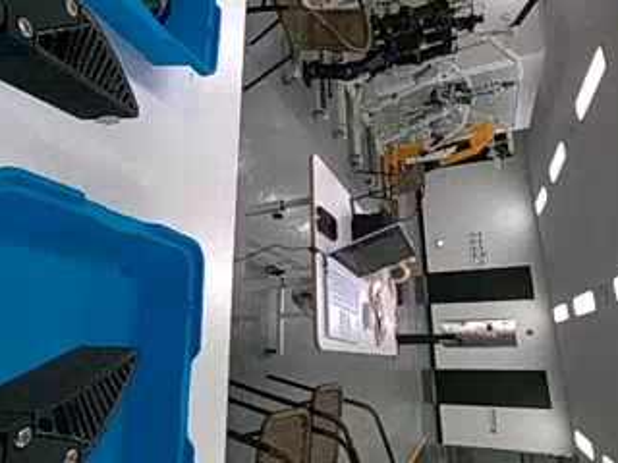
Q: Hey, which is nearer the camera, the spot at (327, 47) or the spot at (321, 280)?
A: the spot at (321, 280)
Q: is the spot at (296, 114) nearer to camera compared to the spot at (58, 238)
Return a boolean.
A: false
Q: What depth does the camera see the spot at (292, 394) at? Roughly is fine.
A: 2.6 m
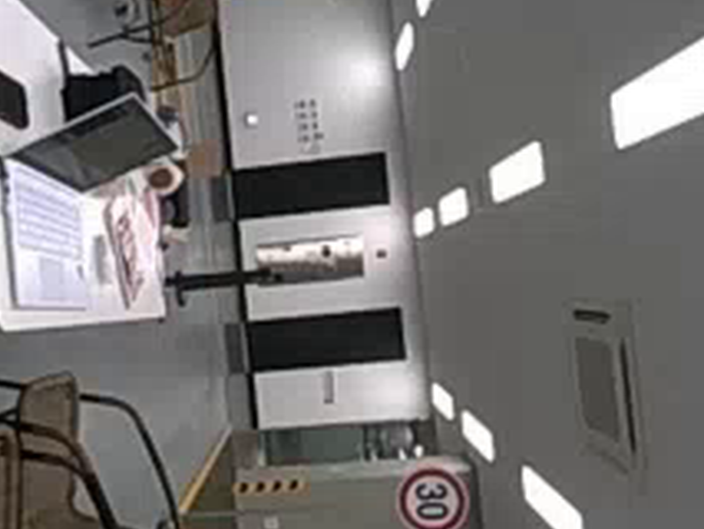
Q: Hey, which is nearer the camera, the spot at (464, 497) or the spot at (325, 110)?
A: the spot at (464, 497)
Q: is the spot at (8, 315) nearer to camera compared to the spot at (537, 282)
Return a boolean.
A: true
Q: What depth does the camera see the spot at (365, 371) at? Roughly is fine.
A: 9.7 m
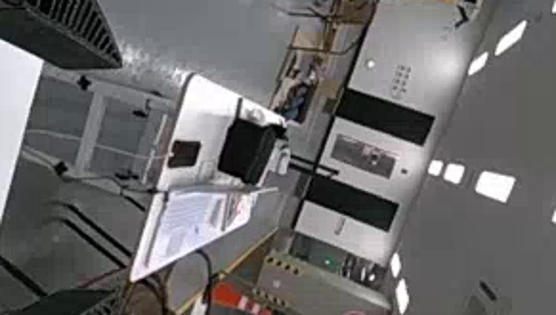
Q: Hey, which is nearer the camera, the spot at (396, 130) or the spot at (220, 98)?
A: the spot at (220, 98)
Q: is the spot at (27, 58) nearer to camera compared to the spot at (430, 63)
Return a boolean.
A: true
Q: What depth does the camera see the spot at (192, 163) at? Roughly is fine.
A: 1.2 m
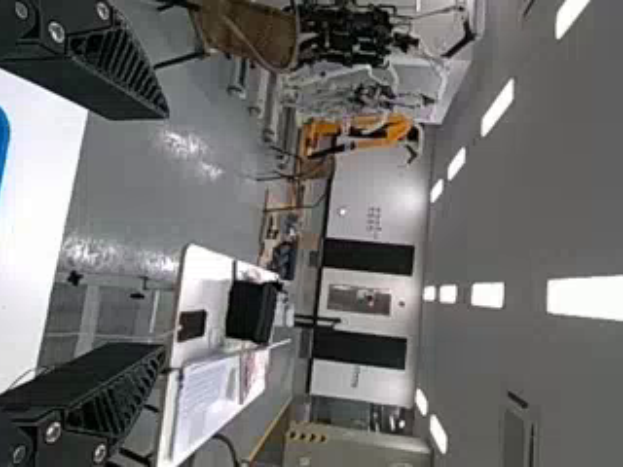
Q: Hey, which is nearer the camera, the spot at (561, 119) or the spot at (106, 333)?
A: the spot at (106, 333)
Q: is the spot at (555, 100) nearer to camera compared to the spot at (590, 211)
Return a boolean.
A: false
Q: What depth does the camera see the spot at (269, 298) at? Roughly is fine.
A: 1.5 m
